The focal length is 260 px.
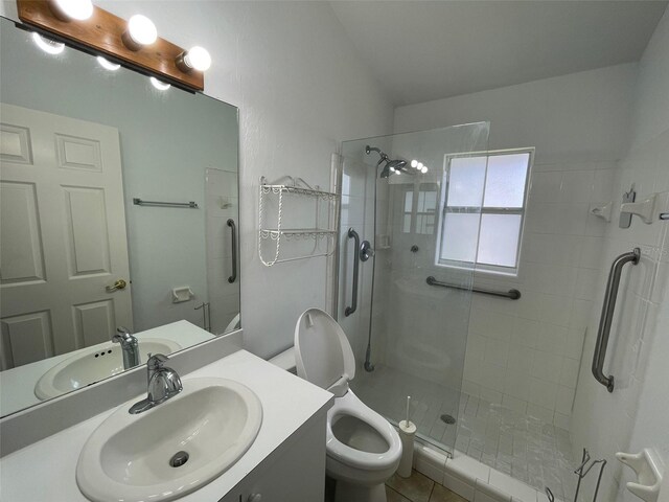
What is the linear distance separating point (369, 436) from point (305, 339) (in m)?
0.62

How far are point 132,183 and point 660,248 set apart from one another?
192 cm

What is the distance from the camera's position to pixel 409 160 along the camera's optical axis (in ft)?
6.29

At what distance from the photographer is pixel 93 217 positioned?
798 mm

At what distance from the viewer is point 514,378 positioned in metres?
2.11

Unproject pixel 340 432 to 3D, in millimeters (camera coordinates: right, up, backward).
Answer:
(31, -989, -1429)

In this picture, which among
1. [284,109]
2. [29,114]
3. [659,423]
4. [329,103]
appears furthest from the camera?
[329,103]

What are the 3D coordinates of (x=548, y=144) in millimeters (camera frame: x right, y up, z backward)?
(1548, 768, -1897)

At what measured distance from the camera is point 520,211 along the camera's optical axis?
2.05 m

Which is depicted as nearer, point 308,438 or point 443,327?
point 308,438

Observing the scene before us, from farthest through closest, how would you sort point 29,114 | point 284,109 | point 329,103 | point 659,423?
point 329,103, point 284,109, point 659,423, point 29,114

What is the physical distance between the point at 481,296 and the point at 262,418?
6.58ft

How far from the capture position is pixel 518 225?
206 centimetres

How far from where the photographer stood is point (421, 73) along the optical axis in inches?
77.3

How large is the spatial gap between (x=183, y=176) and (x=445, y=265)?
5.54 ft

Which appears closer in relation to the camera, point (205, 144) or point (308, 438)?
point (308, 438)

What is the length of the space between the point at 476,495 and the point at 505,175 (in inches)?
84.0

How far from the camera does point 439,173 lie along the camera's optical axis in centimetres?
180

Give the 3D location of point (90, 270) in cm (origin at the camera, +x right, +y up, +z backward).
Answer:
(-75, -6, -81)

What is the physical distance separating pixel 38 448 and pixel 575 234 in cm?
280

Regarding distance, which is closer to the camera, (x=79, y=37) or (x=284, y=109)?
(x=79, y=37)

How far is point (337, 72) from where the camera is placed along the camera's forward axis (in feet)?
5.51

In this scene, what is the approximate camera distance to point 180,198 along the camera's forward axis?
1.01 metres
